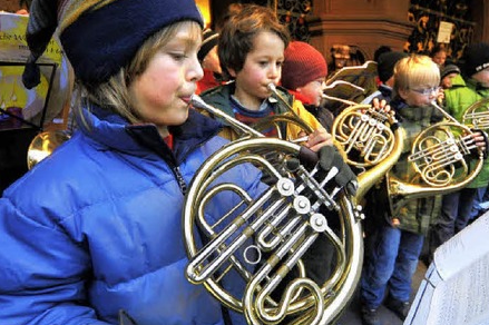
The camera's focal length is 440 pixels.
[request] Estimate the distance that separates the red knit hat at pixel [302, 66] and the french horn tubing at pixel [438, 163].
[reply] 59.7cm.
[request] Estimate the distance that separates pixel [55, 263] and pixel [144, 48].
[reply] 37.2cm.
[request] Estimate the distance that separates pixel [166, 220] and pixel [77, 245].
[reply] 14.2cm.
